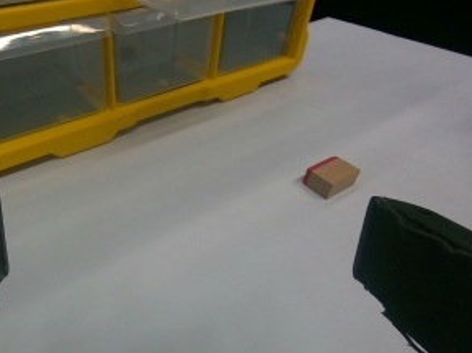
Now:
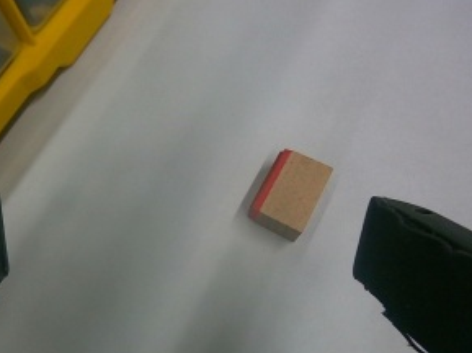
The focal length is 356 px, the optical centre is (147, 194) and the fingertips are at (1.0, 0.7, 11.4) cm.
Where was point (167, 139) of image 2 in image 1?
[266, 142]
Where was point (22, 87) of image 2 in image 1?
[198, 93]
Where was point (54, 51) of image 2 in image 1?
[222, 86]
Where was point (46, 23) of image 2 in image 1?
[225, 74]
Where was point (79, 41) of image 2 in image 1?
[233, 92]
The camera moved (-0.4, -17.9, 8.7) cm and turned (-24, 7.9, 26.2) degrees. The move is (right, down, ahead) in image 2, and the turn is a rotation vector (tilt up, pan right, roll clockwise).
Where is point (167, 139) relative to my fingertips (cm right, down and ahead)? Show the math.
Same point in image 1: (266, 142)
Lens distortion: small
Without the rotation = (266, 142) rotated by (24, -7.9, -26.2) degrees = (154, -69)
Parallax in y = -69 - 139 = -208 px
Pixels from centre = -69 - 194 = -263 px
Depth = (focal length * move down - pixels from centre * move ahead) / parallax = (356 * (-17.9) - (-263) * 8.7) / (-208) = (-6372.4 - (-2288.1)) / (-208) = -4084.3 / (-208) = 19.6 cm
Right of the camera = (x - centre x) * depth / focal length = (167 - 147) * 19.6 / 356 = 1.1 cm
Down from the camera = (y - centre y) * depth / focal length = (139 - 194) * 19.6 / 356 = -3.0 cm
From the fingertips = (right, down, depth) - fingertips = (1.1, -3.0, 19.6) - (1.0, 0.7, 11.4) = (0.1, -3.7, 8.2) cm
Is that point where the fingertips would close? no
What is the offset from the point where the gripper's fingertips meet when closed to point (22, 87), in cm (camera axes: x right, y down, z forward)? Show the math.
Same point in image 1: (198, 93)
Lens distortion: small
Without the rotation = (198, 93) rotated by (24, -7.9, -26.2) degrees = (54, -101)
Parallax in y = -101 - 87 = -188 px
Pixels from centre = -101 - 194 = -295 px
Depth = (focal length * move down - pixels from centre * move ahead) / parallax = (356 * (-17.9) - (-295) * 8.7) / (-188) = (-6372.4 - (-2566.5)) / (-188) = -3805.9 / (-188) = 20.2 cm
Right of the camera = (x - centre x) * depth / focal length = (22 - 147) * 20.2 / 356 = -7.1 cm
Down from the camera = (y - centre y) * depth / focal length = (87 - 194) * 20.2 / 356 = -6.1 cm
From the fingertips = (right, down, depth) - fingertips = (-7.1, -6.1, 20.2) - (1.0, 0.7, 11.4) = (-8.1, -6.8, 8.8) cm
Is that point where the fingertips would close? no
